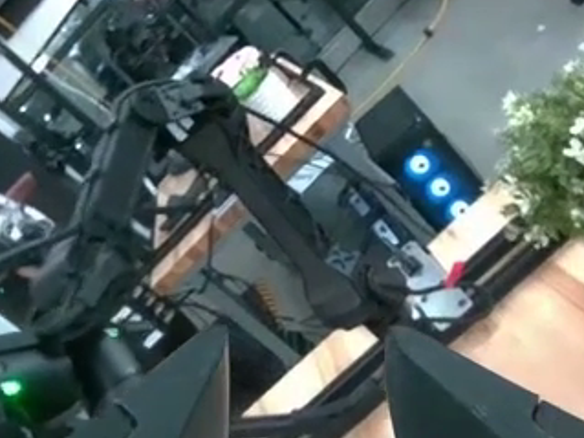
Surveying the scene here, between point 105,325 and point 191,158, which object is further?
point 191,158

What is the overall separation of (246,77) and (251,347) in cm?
90.9

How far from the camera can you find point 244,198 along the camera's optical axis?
0.618 m

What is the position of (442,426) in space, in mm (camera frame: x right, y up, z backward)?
(21, -29, -82)

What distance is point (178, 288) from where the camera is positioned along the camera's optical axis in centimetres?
175.4

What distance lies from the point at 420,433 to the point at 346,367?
2.303 ft

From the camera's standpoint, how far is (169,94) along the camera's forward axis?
55.5cm

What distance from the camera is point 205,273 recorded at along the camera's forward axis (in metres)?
1.766

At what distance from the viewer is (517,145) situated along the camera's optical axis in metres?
0.517

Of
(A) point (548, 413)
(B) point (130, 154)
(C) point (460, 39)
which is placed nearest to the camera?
(A) point (548, 413)

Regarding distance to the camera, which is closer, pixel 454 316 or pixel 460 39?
pixel 454 316

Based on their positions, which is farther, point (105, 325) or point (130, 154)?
point (130, 154)

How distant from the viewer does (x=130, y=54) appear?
4.065m

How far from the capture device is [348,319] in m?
0.641

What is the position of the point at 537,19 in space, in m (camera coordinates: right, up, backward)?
(1.218, 0.990, -3.052)

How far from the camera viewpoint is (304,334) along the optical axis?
6.294 feet

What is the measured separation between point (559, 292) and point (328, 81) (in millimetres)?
1276

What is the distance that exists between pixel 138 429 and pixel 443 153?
207.4 centimetres

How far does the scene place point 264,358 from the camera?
2035 mm

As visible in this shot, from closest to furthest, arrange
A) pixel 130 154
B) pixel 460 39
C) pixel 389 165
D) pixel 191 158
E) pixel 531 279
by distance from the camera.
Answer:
pixel 130 154
pixel 191 158
pixel 531 279
pixel 389 165
pixel 460 39

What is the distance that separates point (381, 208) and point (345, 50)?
2944 millimetres

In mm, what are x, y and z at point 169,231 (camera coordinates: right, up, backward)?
(-400, -42, -1925)

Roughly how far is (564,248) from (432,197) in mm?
1400
